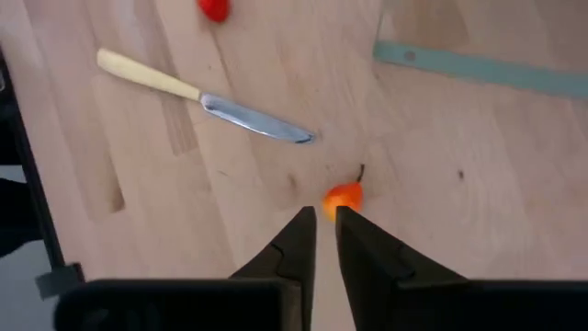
Question: Work out how far the gripper fingertips are from the pale-handled knife at (123,67).
Answer: Roughly 25.1 cm

